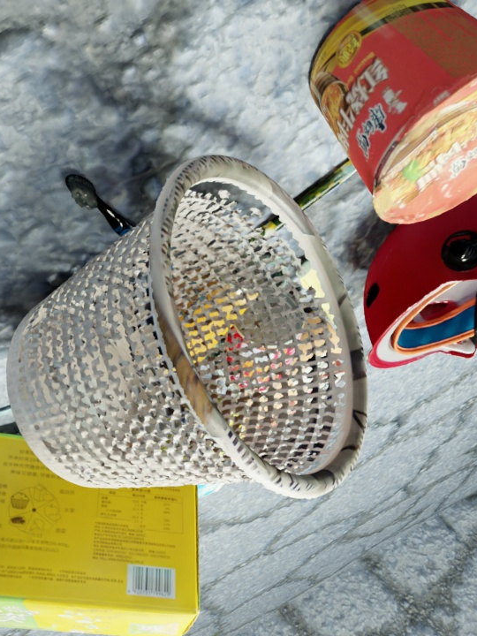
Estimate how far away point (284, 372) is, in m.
0.822
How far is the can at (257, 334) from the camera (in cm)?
74.8
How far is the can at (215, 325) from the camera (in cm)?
70.2
